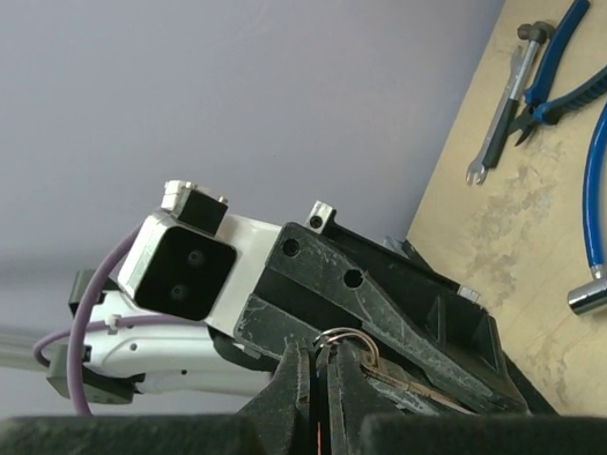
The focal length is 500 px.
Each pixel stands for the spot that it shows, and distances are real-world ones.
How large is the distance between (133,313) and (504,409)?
320 mm

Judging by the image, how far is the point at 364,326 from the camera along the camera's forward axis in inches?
7.44

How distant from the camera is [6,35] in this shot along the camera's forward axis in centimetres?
59.0

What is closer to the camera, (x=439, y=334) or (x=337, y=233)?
(x=439, y=334)

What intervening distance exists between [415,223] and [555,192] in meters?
0.27

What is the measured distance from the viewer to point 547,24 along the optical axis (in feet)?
1.74

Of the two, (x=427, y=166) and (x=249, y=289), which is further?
(x=427, y=166)

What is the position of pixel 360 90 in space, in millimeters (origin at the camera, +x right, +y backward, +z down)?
(77, -680, -184)

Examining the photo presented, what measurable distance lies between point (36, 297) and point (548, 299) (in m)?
0.67

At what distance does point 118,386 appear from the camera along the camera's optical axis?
0.44m

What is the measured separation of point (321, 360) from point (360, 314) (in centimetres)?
7.9

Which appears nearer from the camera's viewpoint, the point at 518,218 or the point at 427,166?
the point at 518,218

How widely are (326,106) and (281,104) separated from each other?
6.1cm

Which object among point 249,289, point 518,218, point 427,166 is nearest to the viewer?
point 249,289

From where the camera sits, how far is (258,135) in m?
0.68

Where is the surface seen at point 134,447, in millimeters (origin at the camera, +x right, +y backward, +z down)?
(-11, -33, 15)

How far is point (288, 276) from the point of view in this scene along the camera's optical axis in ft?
0.70

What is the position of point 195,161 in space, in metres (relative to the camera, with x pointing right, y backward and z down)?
(-0.143, -0.686, -0.089)

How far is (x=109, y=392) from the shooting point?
43.1 cm

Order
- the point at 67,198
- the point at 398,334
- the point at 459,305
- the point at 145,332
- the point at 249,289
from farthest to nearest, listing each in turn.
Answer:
the point at 67,198 → the point at 145,332 → the point at 249,289 → the point at 459,305 → the point at 398,334

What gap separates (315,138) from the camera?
0.70 m

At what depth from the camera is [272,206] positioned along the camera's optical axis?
732 mm

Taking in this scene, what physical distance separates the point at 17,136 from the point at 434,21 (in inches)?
21.58
